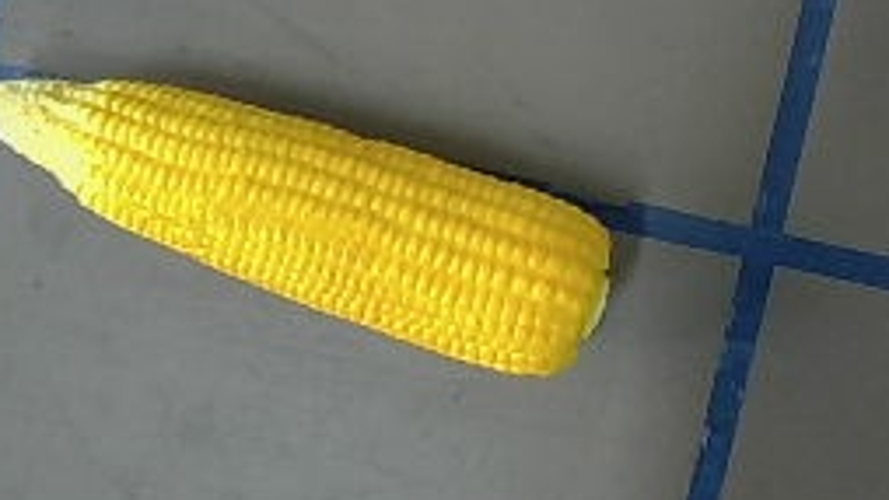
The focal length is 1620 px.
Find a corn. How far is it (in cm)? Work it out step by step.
Location: (467, 263)
Opposite edges: (265, 283), (318, 124)
Span in pixels = √((318 - 265)² + (283 - 124)²) = 168 px
Actual span ≈ 4.6 cm
Distance = focal length × actual span / span in pixels = 1620 × 4.6 / 168 = 44.4 cm
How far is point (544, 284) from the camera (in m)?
0.44
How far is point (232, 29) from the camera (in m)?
0.48
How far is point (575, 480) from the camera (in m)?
0.49
